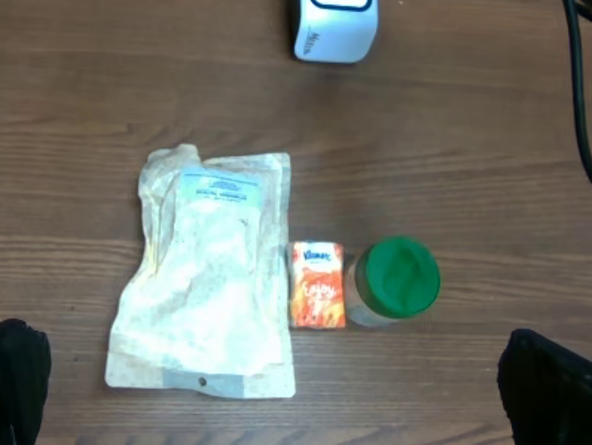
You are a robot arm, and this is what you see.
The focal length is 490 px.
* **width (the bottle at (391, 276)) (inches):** 3.2
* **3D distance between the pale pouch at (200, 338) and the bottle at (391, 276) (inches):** 6.6
